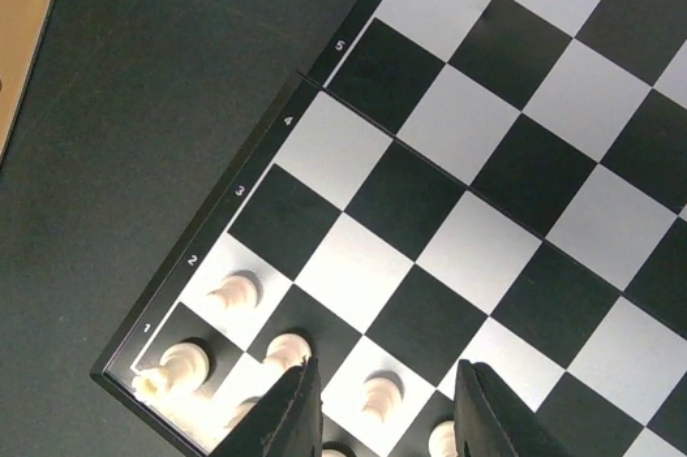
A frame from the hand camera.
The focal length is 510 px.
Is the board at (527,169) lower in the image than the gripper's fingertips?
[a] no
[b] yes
a
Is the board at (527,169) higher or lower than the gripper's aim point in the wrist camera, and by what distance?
up by 8 mm
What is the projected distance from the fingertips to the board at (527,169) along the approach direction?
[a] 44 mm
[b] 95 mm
b
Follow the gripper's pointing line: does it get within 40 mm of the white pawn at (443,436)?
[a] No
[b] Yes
a
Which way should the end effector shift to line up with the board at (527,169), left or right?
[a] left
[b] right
b
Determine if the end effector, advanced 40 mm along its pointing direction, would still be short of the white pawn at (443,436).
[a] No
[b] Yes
b
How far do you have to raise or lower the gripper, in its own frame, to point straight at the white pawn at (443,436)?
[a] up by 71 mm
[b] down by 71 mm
b
